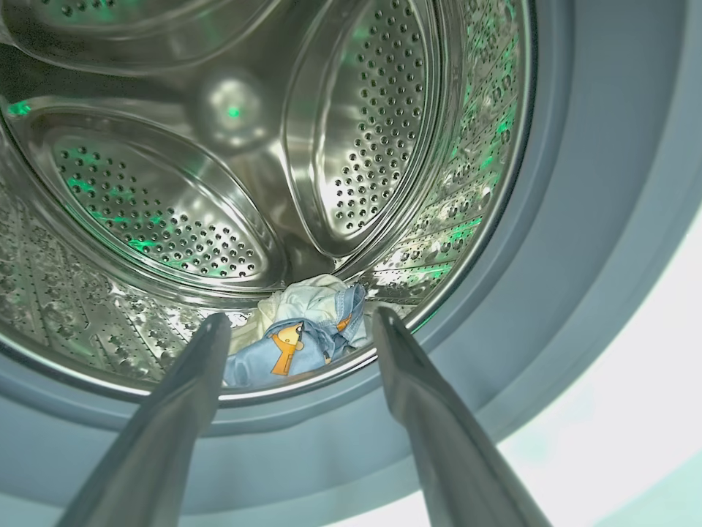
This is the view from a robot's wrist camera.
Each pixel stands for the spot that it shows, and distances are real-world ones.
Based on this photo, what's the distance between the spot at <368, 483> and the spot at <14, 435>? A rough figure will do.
About 0.15 meters
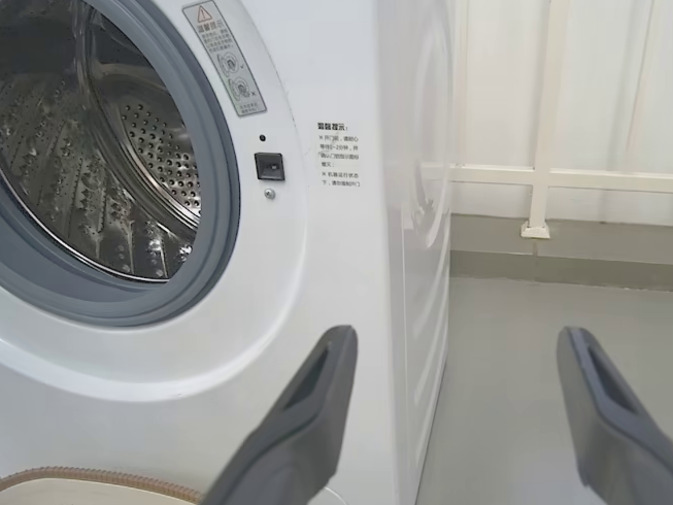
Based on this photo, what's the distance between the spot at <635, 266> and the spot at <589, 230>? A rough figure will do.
About 0.19 meters
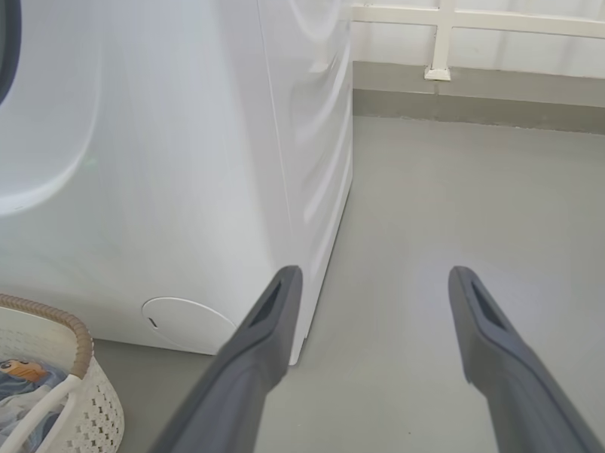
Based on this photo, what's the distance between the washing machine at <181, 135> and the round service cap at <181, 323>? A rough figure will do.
About 0.23 meters
